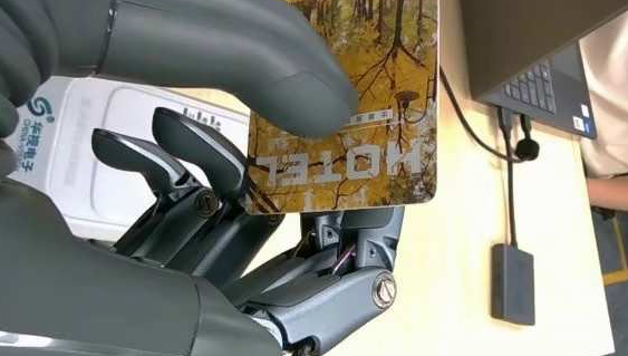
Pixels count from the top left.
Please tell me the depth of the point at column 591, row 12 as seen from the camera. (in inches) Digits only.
13.1
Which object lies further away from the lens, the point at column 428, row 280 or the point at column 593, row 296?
point at column 593, row 296
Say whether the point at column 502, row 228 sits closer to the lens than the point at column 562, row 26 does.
no
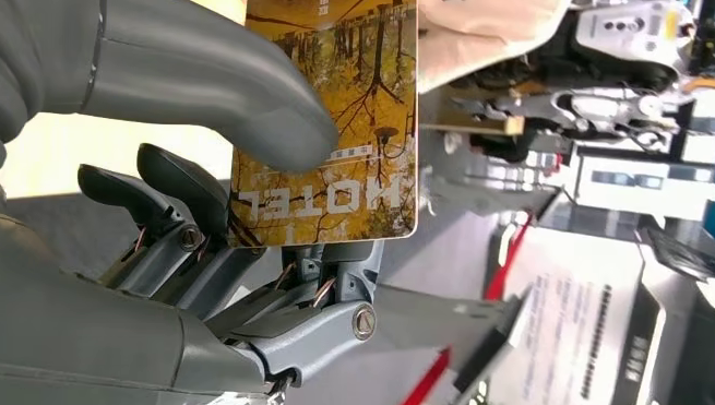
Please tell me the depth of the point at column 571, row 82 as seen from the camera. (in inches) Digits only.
75.4
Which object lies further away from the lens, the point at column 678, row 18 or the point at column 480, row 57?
point at column 678, row 18
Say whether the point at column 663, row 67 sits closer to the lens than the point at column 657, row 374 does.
yes
